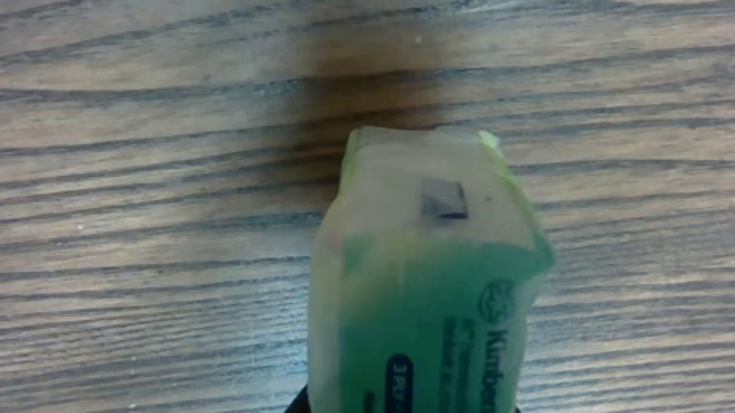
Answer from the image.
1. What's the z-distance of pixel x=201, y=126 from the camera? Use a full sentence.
Along the camera's viewing axis, pixel x=201, y=126 is 11.3 centimetres out.
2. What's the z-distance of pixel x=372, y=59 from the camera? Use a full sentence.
Along the camera's viewing axis, pixel x=372, y=59 is 10.9 centimetres out.
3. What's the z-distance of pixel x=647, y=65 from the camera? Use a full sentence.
Along the camera's viewing axis, pixel x=647, y=65 is 10.9 centimetres out.
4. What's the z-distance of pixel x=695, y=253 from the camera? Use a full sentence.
Along the camera's viewing axis, pixel x=695, y=253 is 12.4 centimetres out.
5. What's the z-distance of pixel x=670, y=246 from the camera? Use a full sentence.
Along the camera's viewing axis, pixel x=670, y=246 is 12.3 centimetres out.
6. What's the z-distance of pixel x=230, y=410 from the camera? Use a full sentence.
Along the camera's viewing axis, pixel x=230, y=410 is 13.8 centimetres out.
